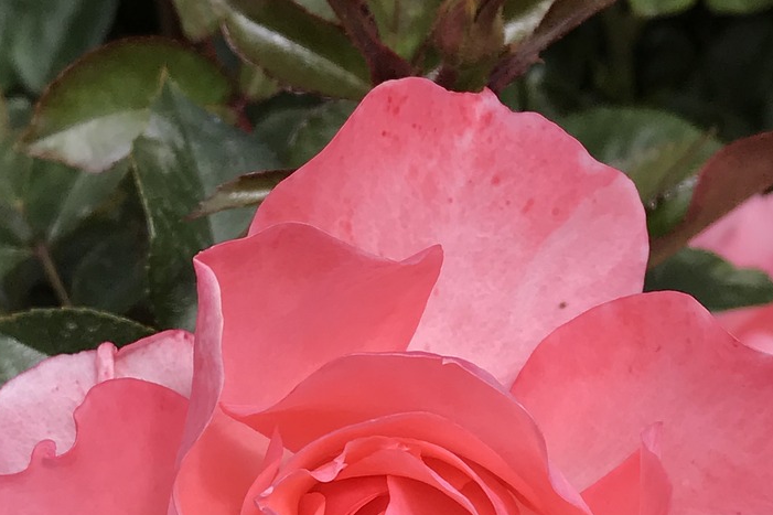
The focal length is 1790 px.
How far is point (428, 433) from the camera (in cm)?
14.7
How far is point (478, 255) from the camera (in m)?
0.156
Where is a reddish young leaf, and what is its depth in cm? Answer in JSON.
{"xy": [760, 170], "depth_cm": 17.6}
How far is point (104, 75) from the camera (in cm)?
19.8
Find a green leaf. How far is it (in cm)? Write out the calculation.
Pixel: (182, 188)
Edge pixels: (171, 323), (196, 106)
Apparent span = √((196 - 171)² + (323 - 106)²) = 218 px
Physical span ≈ 2.2 cm
Depth = focal length × physical span / apparent span = 1790 × 2.2 / 218 = 18.1 cm
